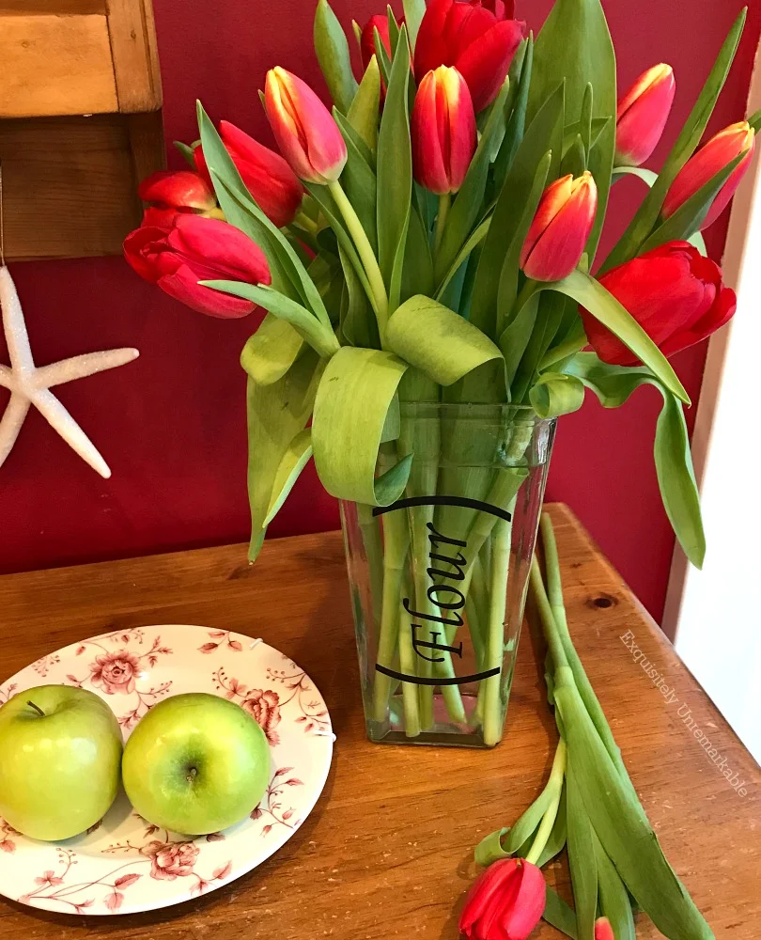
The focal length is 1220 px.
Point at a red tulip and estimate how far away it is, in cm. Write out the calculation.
Position in the image: (663, 302)
Opposite edges: (586, 334), (720, 275)
Size in the image = sqrt((720 - 586)^2 + (334 - 275)^2) = 146 px
True size ≈ 6.7 cm
Distance from the camera = focal length * true size / size in the image = 1220 * 6.7 / 146 = 56.0 cm
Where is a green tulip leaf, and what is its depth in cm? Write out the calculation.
Position in the image: (395, 176)
Opposite edges: (389, 311), (403, 26)
Size in the image = sqrt((403 - 389)^2 + (311 - 26)^2) = 285 px
True size ≈ 14.1 cm
Distance from the camera = focal length * true size / size in the image = 1220 * 14.1 / 285 = 60.4 cm
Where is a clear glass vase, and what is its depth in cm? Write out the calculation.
Position in the image: (448, 571)
Opposite edges: (417, 741), (476, 405)
Size in the image = sqrt((476 - 417)^2 + (741 - 405)^2) = 341 px
True size ≈ 19.6 cm
Distance from the camera = focal length * true size / size in the image = 1220 * 19.6 / 341 = 70.1 cm
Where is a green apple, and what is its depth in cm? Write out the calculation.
Position in the image: (196, 763)
Opposite edges: (125, 784), (268, 744)
Size in the image = sqrt((268 - 125)^2 + (784 - 744)^2) = 148 px
True size ≈ 8.1 cm
Distance from the camera = focal length * true size / size in the image = 1220 * 8.1 / 148 = 66.8 cm
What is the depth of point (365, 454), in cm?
57.9
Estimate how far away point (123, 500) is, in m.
0.948
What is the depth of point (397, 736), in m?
0.762
